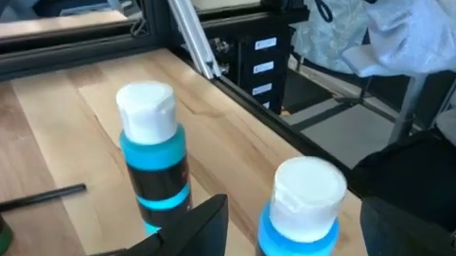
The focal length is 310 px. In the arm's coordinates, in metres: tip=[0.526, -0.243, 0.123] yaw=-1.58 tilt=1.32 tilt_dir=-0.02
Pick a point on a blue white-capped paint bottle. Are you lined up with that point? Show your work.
Blue white-capped paint bottle: at (294, 237)
Spot straight below the gripper: (296, 224)
Gap right in the picture: about 0.000 m
Gap up in the picture: about 0.001 m
Picture right, in the arm's axes = (cos(yaw), sin(yaw)) = (cos(-1.58), sin(-1.58)) = (-0.009, -1.000)
Picture up, in the arm's axes = (-sin(yaw), cos(yaw)) = (1.000, -0.009)
Move = gap right * picture right + gap up * picture up = 0.000 * (-0.009, -1.000) + 0.001 * (1.000, -0.009) = (0.001, 0.000) m
New position = tip + move = (0.526, -0.243) + (0.001, 0.000) = (0.527, -0.243) m
Distance to move = sqrt(0.001^2 + 0.000^2) = 0.001 m
Lined up (within 0.02 m)? 0.001 < 0.02, so yes
